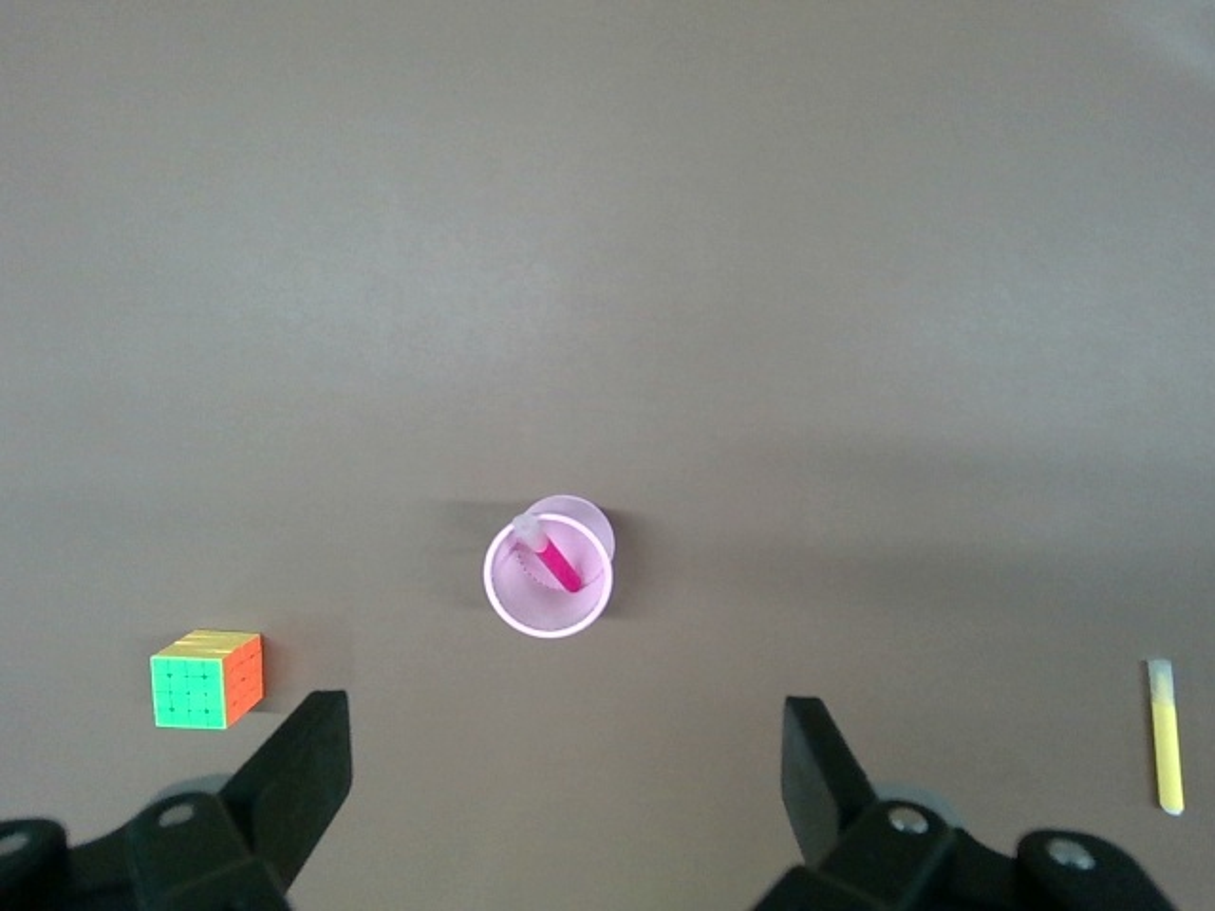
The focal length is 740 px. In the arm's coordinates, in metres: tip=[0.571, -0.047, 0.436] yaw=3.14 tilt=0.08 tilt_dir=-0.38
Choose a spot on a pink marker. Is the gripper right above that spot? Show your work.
Pink marker: pixel (528, 532)
Going straight down, the gripper lands at: (642, 507)
Error right in the image ≈ -0.082 m
Error up in the image ≈ -0.010 m
Image right, in the arm's axes = (cos(yaw), sin(yaw)) = (cos(3.14), sin(3.14)) = (-1.000, 0.002)
Image up, in the arm's axes = (-sin(yaw), cos(yaw)) = (-0.002, -1.000)
Move = error right · image right + error up · image up = -0.082 · (-1.000, 0.002) + (-0.010) · (-0.002, -1.000) = (0.082, 0.010) m
New position = tip + move = (0.571, -0.047) + (0.082, 0.010) = (0.653, -0.037) m
Length of the move = √(0.082² + 0.010²) = 0.083 m
Lined up (within 0.02 m)? 0.083 ≥ 0.02, so no
